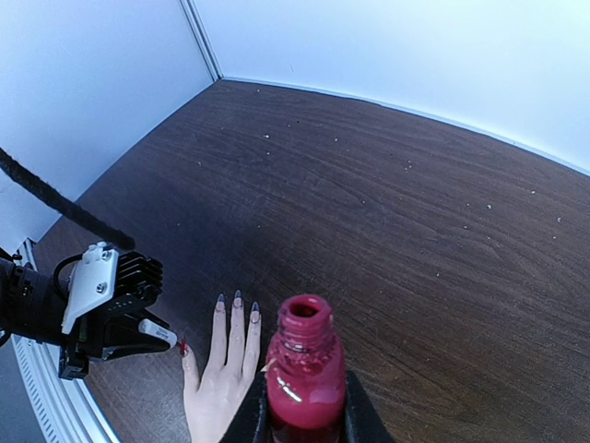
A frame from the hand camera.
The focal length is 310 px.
distance the surface at column 441, row 362 and the surface at column 46, row 142
Report lengths in centimeters. Reply in plain English. -> A string stretched from the surface at column 441, row 362 to the surface at column 46, row 142 would measure 87.0 cm.
At what distance from the camera does the surface at column 532, row 86 appear, in centimeters? Reply in plain English. -> From the lens, the surface at column 532, row 86 is about 36.8 cm away.
i need the depth for the surface at column 494, row 279
Report lengths in centimeters. Reply in plain English. -> The depth of the surface at column 494, row 279 is 31.7 cm.
Find the distance between the surface at column 441, row 362 and the camera. Report lengths in centimeters. Reply in plain English. -> The surface at column 441, row 362 has a depth from the camera of 27.9 cm.
